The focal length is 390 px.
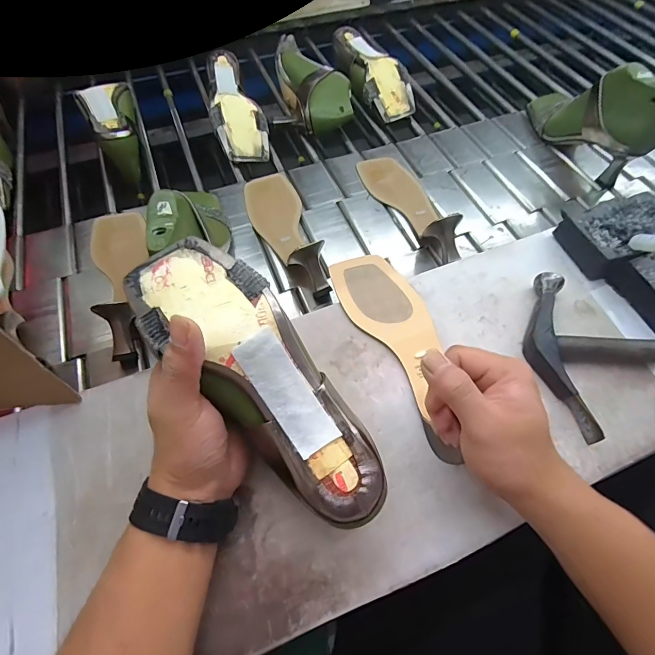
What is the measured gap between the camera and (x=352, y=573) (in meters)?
0.29

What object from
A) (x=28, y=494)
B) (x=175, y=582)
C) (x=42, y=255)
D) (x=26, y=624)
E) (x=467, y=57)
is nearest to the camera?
(x=175, y=582)

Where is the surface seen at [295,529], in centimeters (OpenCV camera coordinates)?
(-2.6, 16.2, 31.0)

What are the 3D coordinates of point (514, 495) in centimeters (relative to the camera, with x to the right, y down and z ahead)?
(12.5, 11.3, 25.9)

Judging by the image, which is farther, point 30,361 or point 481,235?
point 481,235

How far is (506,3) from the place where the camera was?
3.188 ft

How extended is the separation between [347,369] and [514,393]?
15.7cm

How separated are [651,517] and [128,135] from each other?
833 mm

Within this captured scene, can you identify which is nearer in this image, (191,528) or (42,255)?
(191,528)

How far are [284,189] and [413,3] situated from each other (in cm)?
66.2

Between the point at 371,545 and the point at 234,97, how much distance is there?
0.64 m

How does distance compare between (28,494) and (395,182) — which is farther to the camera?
(395,182)

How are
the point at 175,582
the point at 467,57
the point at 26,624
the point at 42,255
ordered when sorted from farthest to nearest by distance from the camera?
the point at 467,57
the point at 42,255
the point at 26,624
the point at 175,582

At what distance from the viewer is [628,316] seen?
41.2 cm

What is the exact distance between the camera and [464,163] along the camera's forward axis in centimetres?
62.5

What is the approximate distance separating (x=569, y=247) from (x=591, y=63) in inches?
24.83

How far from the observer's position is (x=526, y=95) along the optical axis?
74.6cm

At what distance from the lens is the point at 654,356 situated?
1.203ft

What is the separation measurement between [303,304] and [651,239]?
365 mm

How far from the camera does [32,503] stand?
311 millimetres

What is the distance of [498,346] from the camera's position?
1.296ft

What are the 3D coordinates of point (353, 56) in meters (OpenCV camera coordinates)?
(0.047, -0.498, 0.712)

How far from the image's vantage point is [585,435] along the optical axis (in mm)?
344
